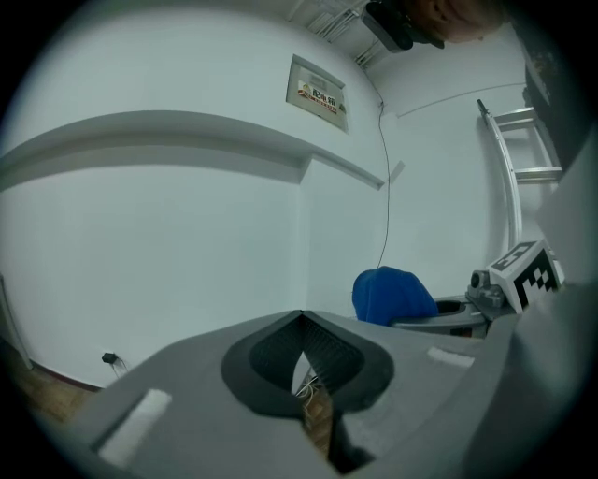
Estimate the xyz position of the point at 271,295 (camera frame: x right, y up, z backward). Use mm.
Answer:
(-151, -298, -709)

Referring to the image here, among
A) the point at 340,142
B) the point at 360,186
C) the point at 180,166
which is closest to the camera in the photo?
the point at 180,166

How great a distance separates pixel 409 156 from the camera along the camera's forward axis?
828 mm

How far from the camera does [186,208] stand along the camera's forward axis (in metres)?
0.50

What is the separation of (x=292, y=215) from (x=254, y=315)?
0.57 meters

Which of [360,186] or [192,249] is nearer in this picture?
[192,249]

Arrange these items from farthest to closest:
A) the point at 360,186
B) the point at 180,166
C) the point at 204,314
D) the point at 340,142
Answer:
the point at 360,186 → the point at 340,142 → the point at 204,314 → the point at 180,166

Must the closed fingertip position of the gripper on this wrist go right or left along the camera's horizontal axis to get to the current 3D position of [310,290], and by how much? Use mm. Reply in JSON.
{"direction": "right", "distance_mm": 50}

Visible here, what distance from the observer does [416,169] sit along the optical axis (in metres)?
0.80

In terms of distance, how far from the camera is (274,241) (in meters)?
0.70

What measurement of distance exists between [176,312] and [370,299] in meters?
0.77

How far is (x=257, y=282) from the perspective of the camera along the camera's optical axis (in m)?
0.67

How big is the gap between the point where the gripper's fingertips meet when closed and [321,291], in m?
0.71

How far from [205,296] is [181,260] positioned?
0.19m

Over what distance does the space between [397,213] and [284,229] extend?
33.64 inches

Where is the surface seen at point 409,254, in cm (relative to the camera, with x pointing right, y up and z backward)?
(78.4, -10.8, -85.7)

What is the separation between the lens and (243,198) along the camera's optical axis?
2.026 feet

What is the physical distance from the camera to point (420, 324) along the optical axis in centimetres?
10.2

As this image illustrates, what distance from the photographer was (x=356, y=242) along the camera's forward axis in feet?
2.90

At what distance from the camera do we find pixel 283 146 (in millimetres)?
630

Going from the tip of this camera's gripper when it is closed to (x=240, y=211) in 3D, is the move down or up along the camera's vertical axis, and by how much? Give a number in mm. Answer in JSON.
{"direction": "up", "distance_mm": 178}

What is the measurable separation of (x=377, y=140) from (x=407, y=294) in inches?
49.50

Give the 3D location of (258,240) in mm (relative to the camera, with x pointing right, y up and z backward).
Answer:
(-201, -10, -665)

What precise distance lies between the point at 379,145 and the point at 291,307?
1361mm

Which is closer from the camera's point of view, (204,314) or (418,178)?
(204,314)

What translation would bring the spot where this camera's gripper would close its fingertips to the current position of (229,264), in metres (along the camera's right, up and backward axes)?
(-0.330, -0.063, -0.490)
